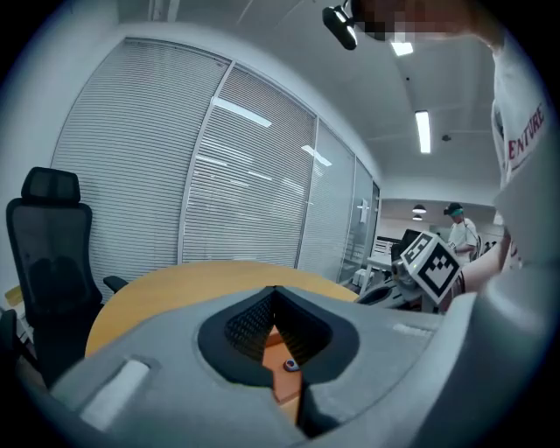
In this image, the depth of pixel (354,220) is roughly 223 centimeters.
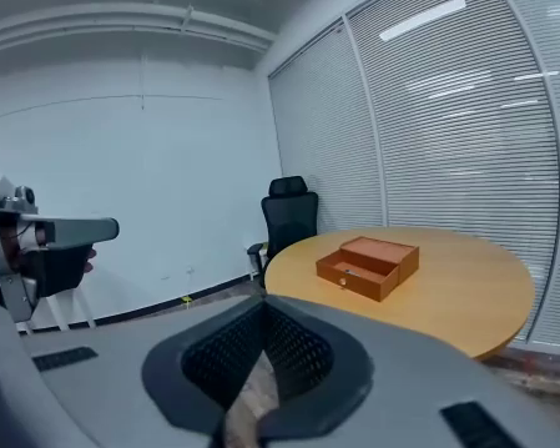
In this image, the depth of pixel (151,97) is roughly 142 centimeters.
